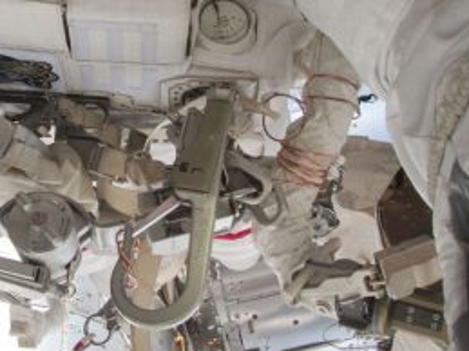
In camera coordinates, the metal clamp near (201,203) has a depth of 1.23 metres.
The width across the metal clamp near (201,203) works out to 0.06 metres.
